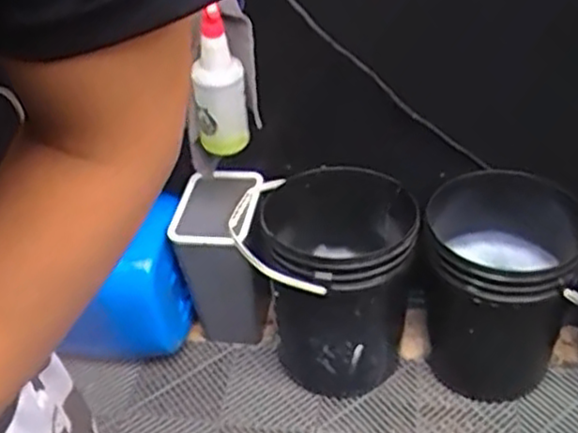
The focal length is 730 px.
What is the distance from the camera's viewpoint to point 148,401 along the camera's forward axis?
59.87 inches

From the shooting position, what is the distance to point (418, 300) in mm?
1567

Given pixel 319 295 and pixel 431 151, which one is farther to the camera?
pixel 431 151

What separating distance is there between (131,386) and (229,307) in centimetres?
26.4

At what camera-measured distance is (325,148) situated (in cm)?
142.1

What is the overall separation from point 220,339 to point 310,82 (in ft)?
2.095

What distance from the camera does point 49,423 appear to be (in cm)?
51.1

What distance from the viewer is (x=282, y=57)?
130.6 centimetres

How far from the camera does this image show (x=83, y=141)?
319 mm

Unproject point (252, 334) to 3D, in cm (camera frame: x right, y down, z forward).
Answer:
(-8.0, 26.2, 162.8)

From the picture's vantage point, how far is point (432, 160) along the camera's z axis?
1.408 metres

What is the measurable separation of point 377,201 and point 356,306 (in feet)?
0.792

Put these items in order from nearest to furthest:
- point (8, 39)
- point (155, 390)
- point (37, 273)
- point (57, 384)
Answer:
point (8, 39) < point (37, 273) < point (57, 384) < point (155, 390)

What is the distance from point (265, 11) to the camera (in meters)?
1.260

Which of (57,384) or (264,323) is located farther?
(264,323)

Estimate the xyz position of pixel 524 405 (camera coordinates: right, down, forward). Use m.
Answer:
(0.477, 0.382, 1.455)

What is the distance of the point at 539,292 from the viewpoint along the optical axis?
1.243 meters

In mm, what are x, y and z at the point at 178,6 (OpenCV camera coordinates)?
(-40, -78, 270)

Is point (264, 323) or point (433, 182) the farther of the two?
point (264, 323)

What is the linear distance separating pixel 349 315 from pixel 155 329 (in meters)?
0.417

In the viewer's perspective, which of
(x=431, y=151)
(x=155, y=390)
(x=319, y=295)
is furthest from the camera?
(x=155, y=390)

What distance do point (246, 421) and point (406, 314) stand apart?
1.343ft

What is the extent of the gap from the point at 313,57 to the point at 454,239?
52.0 centimetres
